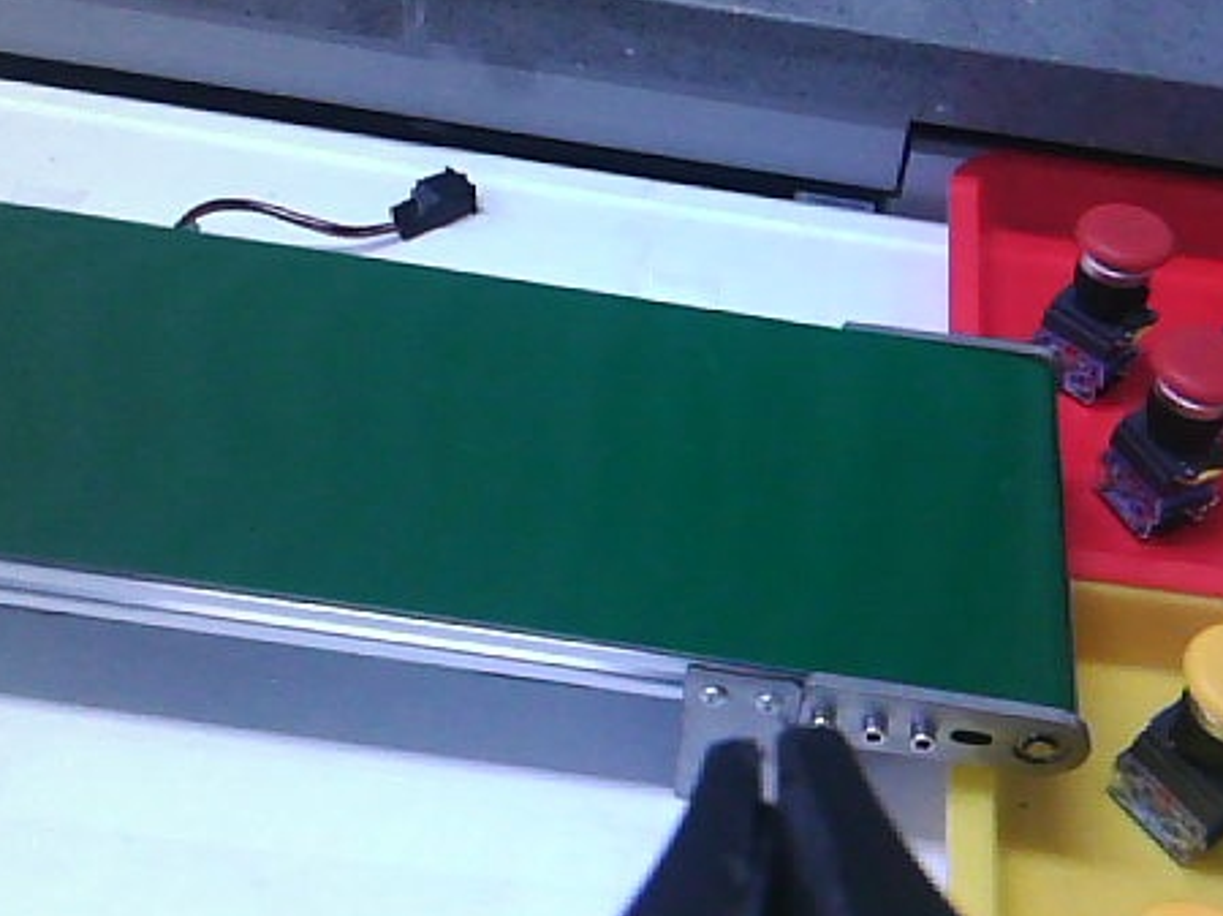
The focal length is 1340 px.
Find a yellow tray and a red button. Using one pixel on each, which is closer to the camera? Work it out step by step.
Yellow tray: at (1053, 865), depth ≈ 41.6 cm
Red button: at (1118, 235), depth ≈ 51.4 cm
Compare the depths: 41.6 < 51.4
Closer to the camera: yellow tray
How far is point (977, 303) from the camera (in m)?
0.551
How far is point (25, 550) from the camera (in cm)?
37.5
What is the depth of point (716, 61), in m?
0.589
